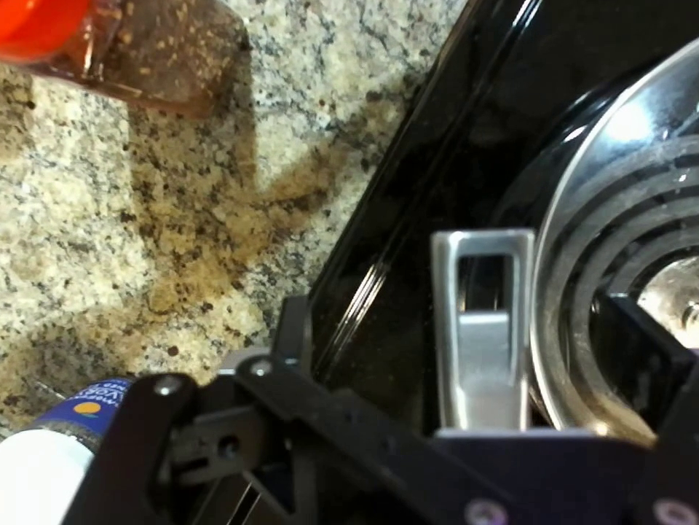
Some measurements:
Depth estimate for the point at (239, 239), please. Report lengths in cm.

Estimated at 29.9 centimeters.

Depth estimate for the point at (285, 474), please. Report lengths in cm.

Estimated at 10.9 centimeters.

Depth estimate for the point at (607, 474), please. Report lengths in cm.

Estimated at 8.7 centimeters.

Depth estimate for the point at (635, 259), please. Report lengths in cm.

Estimated at 21.3 centimeters.

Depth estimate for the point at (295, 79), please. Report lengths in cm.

Estimated at 28.0 centimeters.

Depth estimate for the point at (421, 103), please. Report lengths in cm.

Estimated at 21.8 centimeters.

